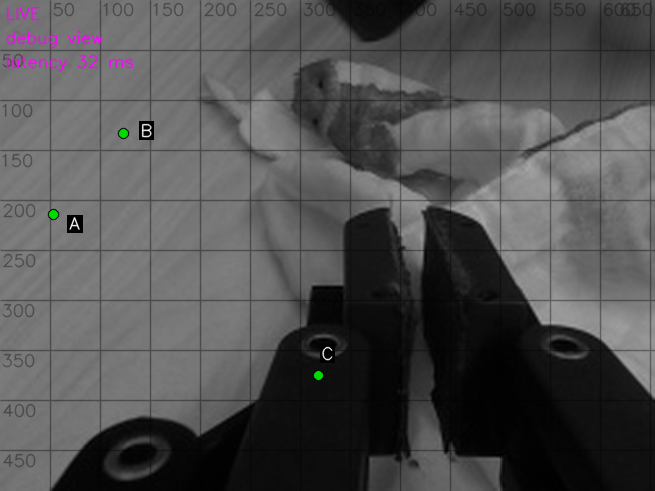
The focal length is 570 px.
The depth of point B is 213 mm.
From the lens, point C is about 67 mm away.
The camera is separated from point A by 192 mm.
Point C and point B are 174 mm apart.
